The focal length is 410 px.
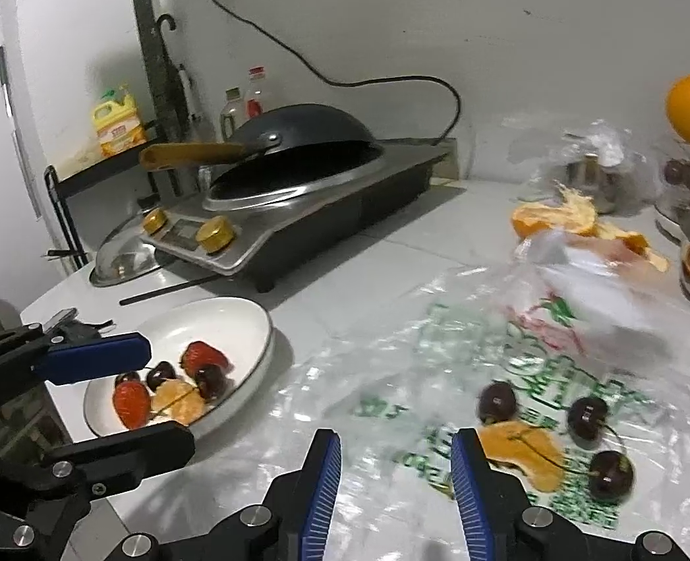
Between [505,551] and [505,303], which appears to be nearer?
[505,551]

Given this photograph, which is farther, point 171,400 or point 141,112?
point 141,112

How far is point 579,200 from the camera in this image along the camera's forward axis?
0.375 m

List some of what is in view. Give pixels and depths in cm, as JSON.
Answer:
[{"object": "white round plate", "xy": [250, 324], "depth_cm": 35.4}, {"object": "peeled orange segment", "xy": [523, 446], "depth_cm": 19.0}]

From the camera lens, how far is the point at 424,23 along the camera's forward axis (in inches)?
23.67

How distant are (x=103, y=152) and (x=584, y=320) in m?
1.243

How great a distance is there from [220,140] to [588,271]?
111.1cm

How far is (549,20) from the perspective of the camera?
0.468m

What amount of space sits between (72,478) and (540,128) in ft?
2.256

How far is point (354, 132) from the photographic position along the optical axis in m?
0.626

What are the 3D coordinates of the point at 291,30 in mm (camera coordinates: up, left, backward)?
(558, 133, -777)

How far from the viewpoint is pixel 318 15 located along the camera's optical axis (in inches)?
28.24

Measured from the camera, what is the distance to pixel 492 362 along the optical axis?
0.263 metres

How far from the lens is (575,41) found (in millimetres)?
459

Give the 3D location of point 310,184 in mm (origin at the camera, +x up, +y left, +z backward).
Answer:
(113, 42, -471)

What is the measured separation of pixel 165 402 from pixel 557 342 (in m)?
0.284

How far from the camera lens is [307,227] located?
0.443 metres

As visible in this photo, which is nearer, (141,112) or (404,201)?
(404,201)
